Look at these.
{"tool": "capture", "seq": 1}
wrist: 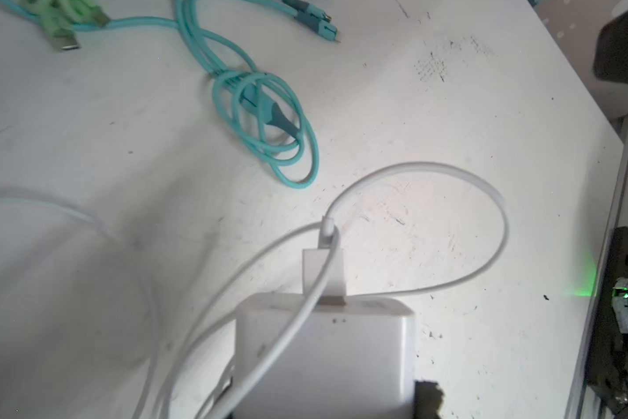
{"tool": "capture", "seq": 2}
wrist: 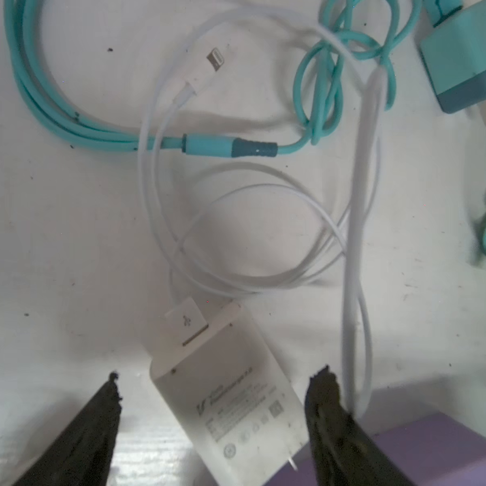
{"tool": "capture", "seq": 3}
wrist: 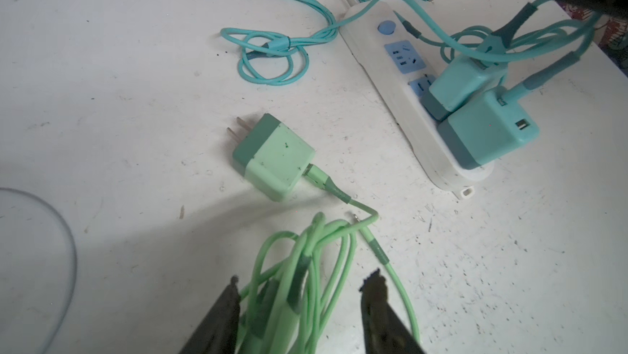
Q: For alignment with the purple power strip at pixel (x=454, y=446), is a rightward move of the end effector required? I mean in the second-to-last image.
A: yes
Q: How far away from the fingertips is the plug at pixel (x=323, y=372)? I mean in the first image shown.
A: roughly 2.5 cm
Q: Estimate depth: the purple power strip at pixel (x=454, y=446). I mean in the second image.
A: roughly 13.7 cm
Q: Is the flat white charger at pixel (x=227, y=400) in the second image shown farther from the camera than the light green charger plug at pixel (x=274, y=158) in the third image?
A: no
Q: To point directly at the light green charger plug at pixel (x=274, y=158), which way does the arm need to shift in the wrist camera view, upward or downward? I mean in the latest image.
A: up
